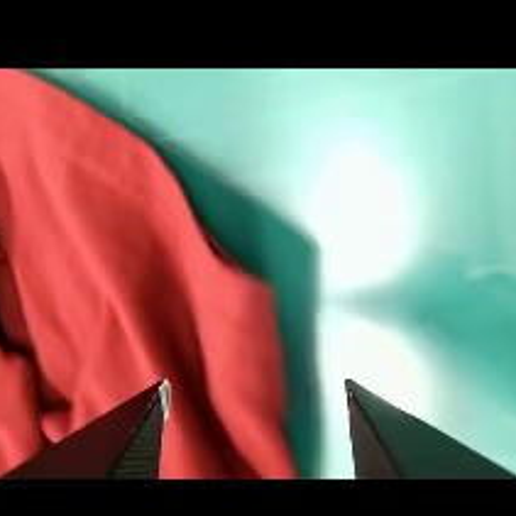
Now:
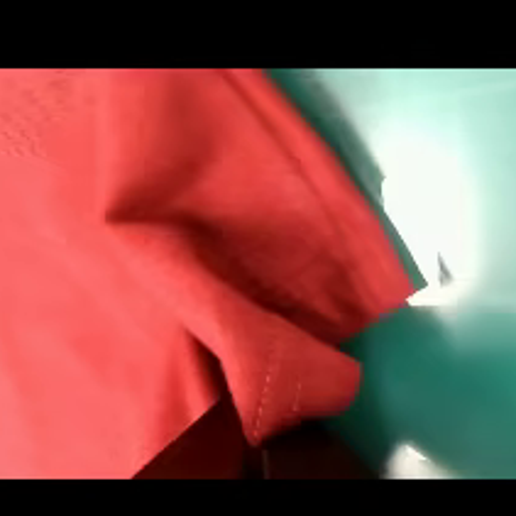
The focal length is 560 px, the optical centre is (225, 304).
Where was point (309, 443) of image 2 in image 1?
on the gripper
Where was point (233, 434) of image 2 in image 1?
on the gripper
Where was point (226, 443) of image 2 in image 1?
on the gripper
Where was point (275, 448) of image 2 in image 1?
on the gripper
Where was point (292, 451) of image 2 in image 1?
on the gripper
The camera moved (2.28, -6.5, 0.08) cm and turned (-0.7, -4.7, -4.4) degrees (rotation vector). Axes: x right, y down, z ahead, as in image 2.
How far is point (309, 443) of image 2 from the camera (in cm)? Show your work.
Match in image 1: it moves with the camera, so can't triangulate
Depth: about 11.9 cm
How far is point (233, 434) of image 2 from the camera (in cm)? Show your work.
Match in image 1: it moves with the camera, so can't triangulate
Depth: about 12.5 cm
